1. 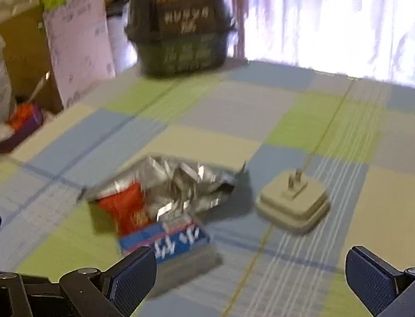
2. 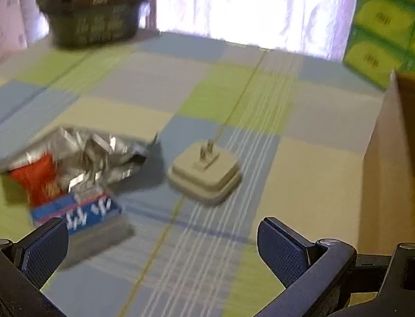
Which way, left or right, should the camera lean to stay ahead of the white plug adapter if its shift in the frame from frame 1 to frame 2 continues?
left
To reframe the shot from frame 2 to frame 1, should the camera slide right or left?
left
